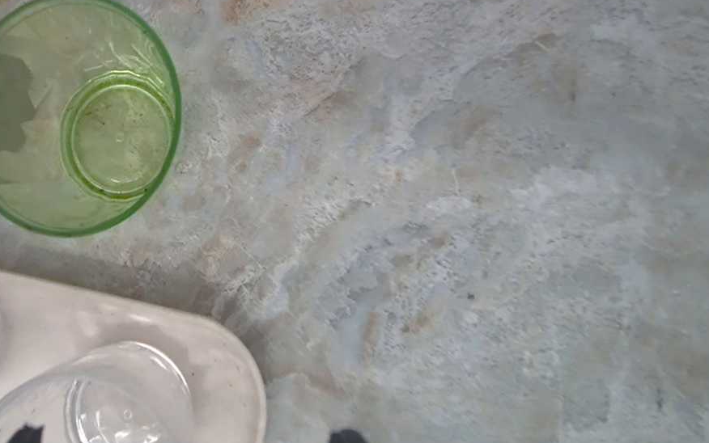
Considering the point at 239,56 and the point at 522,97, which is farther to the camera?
the point at 522,97

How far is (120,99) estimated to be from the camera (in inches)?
8.94

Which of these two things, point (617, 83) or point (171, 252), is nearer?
point (171, 252)

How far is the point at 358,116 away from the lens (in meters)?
0.25

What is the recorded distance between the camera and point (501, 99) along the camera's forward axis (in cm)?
25.9

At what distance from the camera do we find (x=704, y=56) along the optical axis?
272 millimetres

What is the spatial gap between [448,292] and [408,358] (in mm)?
31

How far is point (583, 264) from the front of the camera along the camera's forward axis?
267mm

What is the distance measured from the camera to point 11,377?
0.727ft

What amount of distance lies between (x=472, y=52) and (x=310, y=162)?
8.3cm

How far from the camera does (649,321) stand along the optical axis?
27.2 cm

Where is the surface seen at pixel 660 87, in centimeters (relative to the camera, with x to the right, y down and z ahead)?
(12.0, -5.5, 27.0)

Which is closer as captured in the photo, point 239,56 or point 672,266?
point 239,56

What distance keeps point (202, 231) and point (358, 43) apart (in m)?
0.10

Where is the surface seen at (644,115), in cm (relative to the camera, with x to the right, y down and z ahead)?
(11.4, -4.4, 26.9)

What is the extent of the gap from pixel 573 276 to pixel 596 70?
3.22 inches

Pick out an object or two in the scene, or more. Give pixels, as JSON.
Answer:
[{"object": "clear glass", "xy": [123, 422]}]

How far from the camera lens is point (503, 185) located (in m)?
0.26
